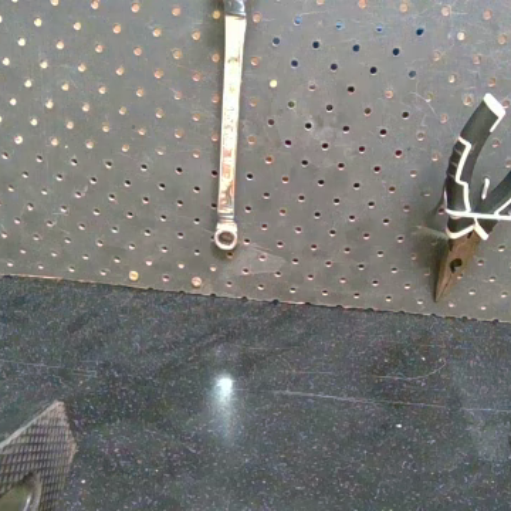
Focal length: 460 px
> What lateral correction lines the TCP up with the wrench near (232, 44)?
48 millimeters to the left, roughly.
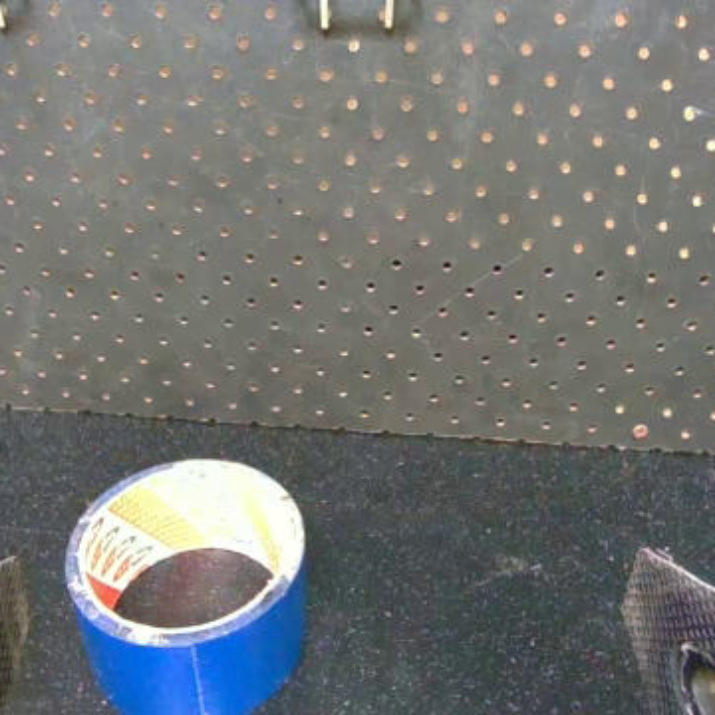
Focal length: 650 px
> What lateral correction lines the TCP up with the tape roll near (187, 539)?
68 millimeters to the left, roughly.
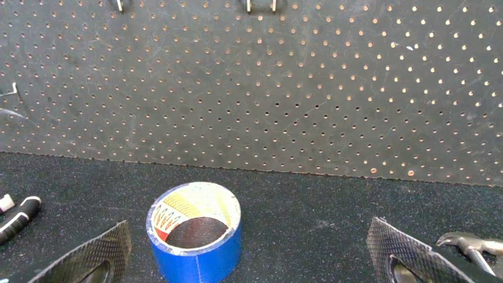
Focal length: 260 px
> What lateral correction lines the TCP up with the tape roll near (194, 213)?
68 millimeters to the left, roughly.
